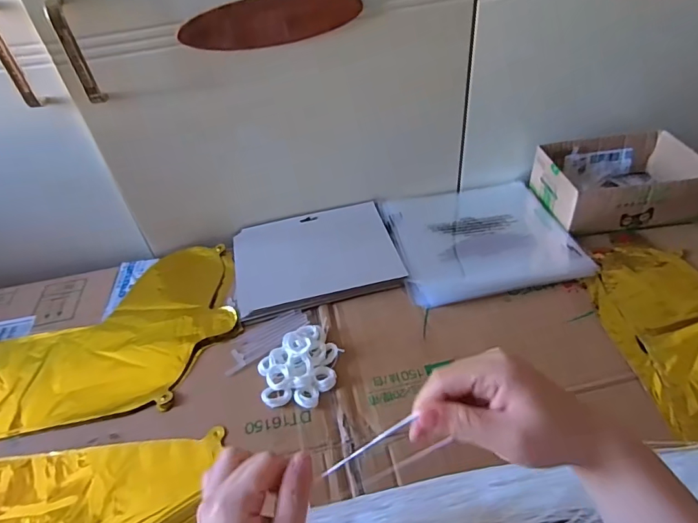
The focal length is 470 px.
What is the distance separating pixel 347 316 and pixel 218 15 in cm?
35.9

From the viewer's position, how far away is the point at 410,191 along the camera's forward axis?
748 millimetres

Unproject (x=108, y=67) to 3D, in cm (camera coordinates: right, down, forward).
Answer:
(-30.2, -24.5, 58.7)

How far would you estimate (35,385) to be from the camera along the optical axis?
0.52 m

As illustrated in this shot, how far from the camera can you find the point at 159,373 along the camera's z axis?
0.51 metres

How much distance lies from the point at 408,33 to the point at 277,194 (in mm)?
303

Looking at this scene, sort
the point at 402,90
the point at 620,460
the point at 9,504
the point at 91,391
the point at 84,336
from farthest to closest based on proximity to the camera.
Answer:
the point at 402,90 > the point at 84,336 > the point at 91,391 > the point at 9,504 > the point at 620,460

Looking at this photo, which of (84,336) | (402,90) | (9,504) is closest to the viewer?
(9,504)

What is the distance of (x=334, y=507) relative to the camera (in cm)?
38.7

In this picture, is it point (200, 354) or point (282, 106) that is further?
point (282, 106)

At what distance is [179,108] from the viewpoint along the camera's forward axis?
2.136ft

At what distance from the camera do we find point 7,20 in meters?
0.47

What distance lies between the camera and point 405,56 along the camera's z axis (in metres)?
0.68

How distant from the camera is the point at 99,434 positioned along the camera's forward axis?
0.46 metres

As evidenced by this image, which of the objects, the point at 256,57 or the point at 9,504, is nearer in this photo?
the point at 9,504

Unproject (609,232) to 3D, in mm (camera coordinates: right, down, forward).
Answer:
(350, -40, 627)

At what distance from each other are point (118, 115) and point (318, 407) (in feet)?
1.49

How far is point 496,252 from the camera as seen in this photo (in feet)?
1.95

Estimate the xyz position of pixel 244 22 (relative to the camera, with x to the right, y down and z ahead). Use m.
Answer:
(-0.114, -0.261, 0.507)

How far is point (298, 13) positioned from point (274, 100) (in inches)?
7.67

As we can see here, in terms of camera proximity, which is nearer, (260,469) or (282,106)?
(260,469)

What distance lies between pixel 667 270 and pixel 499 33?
38.4 centimetres

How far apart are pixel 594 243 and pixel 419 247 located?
234 mm
